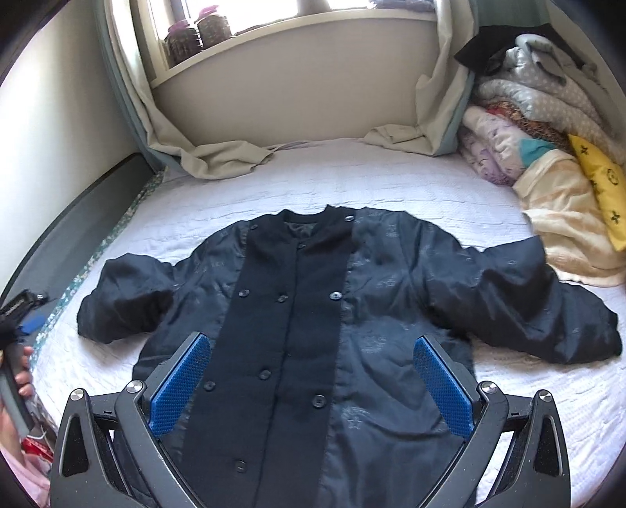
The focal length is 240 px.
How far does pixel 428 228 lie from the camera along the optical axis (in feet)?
1.21

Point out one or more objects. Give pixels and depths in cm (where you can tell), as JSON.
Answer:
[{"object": "yellow pillow", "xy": [599, 192]}, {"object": "white bed", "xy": [351, 179], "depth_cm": 60.8}, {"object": "window ledge", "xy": [293, 21]}, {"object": "dark navy buttoned jacket", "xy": [304, 312], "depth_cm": 33.3}]

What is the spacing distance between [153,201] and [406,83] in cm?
110.3

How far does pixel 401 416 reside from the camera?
19.4 cm

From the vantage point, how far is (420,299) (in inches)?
11.19

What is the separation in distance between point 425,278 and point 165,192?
1021 millimetres

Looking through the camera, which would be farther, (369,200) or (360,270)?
(369,200)

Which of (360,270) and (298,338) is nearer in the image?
(298,338)

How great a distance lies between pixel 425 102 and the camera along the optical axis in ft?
1.99

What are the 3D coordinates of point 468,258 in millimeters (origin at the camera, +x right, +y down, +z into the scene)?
(219, -12, 281)

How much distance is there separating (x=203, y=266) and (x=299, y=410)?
310 mm

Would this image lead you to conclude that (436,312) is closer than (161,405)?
No

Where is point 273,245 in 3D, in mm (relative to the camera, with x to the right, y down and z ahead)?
(-65, -39, 436)

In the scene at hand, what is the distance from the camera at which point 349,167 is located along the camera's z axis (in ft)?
2.16

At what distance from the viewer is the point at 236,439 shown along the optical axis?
0.693 ft

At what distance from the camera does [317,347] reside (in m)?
0.29

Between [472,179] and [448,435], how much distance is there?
0.61m

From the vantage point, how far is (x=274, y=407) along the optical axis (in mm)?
239
